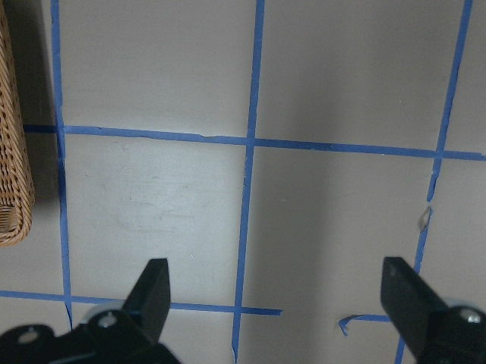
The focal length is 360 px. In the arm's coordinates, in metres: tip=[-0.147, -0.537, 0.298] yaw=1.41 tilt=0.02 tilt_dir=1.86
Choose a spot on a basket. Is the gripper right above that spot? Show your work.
Basket: at (16, 177)
Spot straight below the gripper: (259, 164)
Offset right in the picture ≈ -0.278 m
Offset up in the picture ≈ -0.003 m
Picture right, in the arm's axes = (cos(yaw), sin(yaw)) = (cos(1.41), sin(1.41)) = (0.160, 0.987)
Picture up, in the arm's axes = (-sin(yaw), cos(yaw)) = (-0.987, 0.160)
Move = offset right × picture right + offset up × picture up = -0.278 × (0.160, 0.987) + (-0.003) × (-0.987, 0.160) = (-0.042, -0.275) m
New position = tip + move = (-0.147, -0.537) + (-0.042, -0.275) = (-0.189, -0.812) m
Length of the move = √((-0.042)² + (-0.275)²) = 0.278 m
Lined up (within 0.02 m)? 0.278 ≥ 0.02, so no
